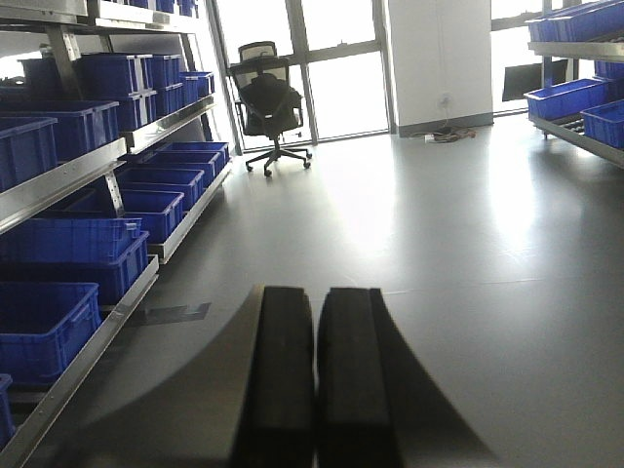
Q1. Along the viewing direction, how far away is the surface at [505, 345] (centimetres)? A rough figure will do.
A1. The depth is 158 centimetres.

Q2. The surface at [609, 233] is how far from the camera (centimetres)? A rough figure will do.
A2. I'd say 220 centimetres.

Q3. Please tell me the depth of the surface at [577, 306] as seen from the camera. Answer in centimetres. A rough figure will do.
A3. Maybe 172 centimetres.

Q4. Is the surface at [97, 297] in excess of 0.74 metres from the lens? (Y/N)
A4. Y

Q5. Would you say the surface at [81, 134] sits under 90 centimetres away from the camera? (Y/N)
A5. N

